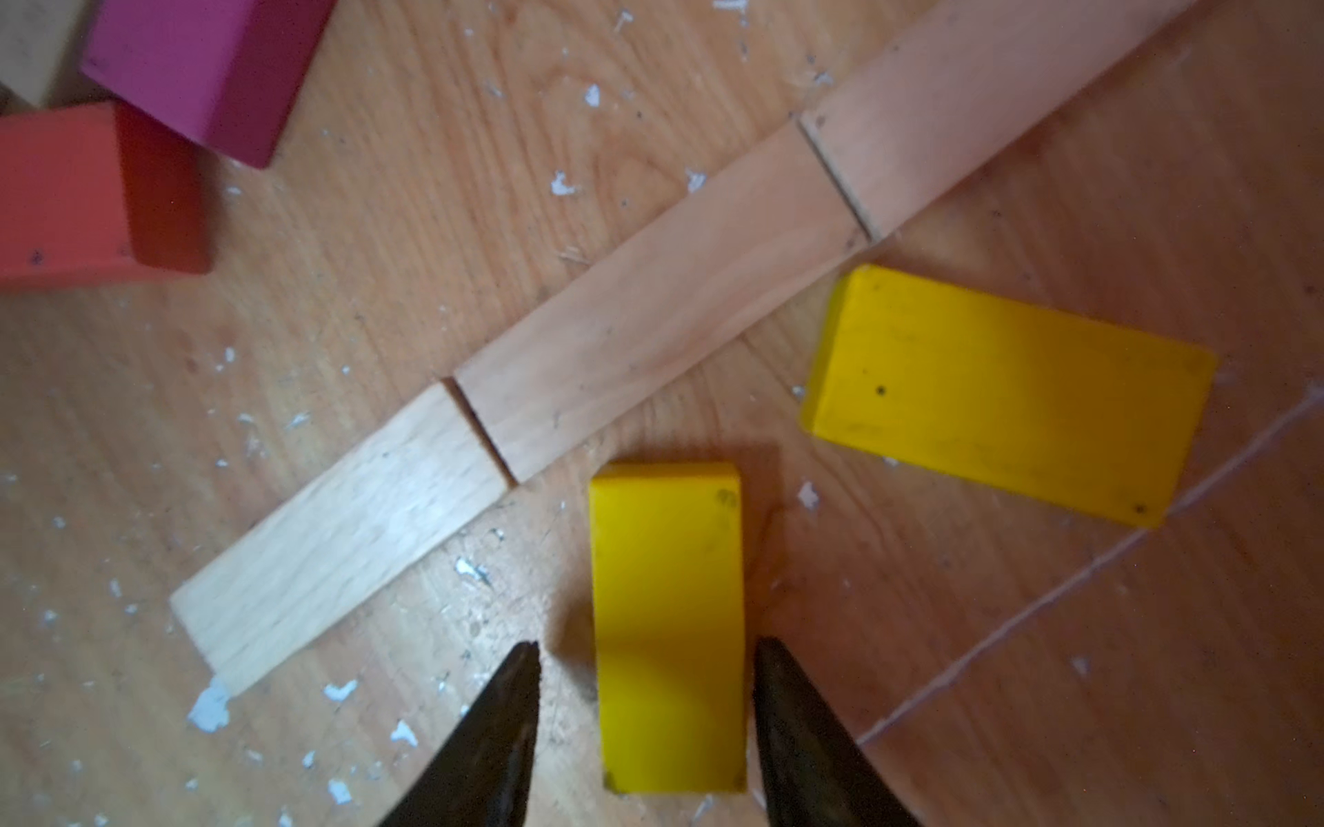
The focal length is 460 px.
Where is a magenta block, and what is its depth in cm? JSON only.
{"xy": [194, 63], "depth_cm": 9.1}
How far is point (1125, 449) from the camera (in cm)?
7.7
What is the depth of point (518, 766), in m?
0.083
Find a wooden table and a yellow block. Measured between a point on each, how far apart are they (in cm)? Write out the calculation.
Wooden table: at (1074, 680), depth ≈ 9.4 cm
Yellow block: at (667, 608), depth ≈ 8.6 cm
Offset in the image plane ≈ 8.5 cm
Depth offset = 9.4 - 8.6 = 0.8 cm
Distance = √(offset in the image plane² + depth offset²) = √(8.5² + 0.8²) = 8.5 cm
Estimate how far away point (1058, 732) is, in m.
0.095
